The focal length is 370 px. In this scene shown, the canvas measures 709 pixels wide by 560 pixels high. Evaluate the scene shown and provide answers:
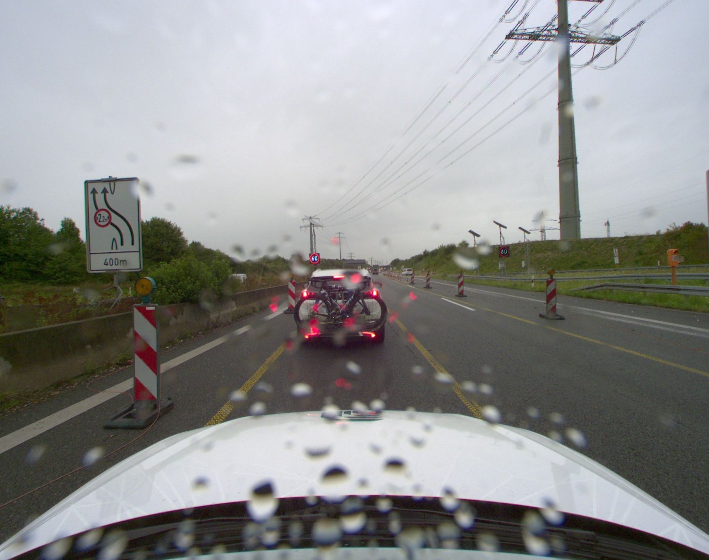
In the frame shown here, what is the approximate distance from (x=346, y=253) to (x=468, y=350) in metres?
2.88

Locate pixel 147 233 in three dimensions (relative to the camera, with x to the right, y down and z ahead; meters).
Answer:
(-4.60, -1.03, 8.13)

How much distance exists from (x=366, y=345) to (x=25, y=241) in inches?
2501

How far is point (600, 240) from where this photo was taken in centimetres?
6017

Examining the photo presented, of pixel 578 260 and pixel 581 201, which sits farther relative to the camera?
pixel 581 201

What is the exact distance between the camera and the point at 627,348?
22.7 ft

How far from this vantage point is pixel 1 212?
48174mm

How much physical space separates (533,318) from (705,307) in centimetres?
616

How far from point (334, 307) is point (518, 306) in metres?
10.2

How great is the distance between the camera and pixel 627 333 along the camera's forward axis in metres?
8.57

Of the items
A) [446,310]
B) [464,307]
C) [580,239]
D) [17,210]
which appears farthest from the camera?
[580,239]

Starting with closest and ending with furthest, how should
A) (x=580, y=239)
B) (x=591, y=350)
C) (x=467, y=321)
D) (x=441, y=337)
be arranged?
(x=591, y=350)
(x=441, y=337)
(x=467, y=321)
(x=580, y=239)

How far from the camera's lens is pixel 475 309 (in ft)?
46.0

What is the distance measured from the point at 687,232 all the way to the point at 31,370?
67780mm

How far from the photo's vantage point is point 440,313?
1261 cm

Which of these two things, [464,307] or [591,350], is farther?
[464,307]

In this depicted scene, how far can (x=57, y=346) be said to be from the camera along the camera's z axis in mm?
5188

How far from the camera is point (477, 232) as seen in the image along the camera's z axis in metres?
46.7

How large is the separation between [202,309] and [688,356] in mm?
10204

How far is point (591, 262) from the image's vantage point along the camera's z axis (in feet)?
185

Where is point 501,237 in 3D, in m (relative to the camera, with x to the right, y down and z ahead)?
(15.33, -4.38, 39.00)

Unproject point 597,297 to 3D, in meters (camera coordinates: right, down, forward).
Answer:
(11.34, 0.81, 17.66)
